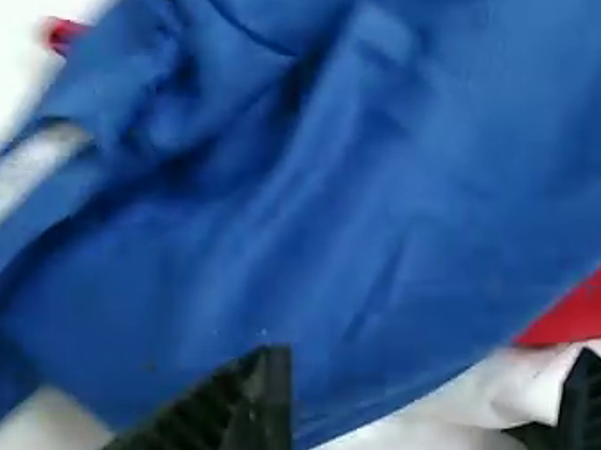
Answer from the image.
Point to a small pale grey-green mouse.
can't see any small pale grey-green mouse
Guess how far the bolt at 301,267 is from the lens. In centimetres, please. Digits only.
not in frame
Find a blue shirt and give the pixel.
438,131
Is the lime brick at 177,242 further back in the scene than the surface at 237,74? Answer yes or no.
no lime brick visible
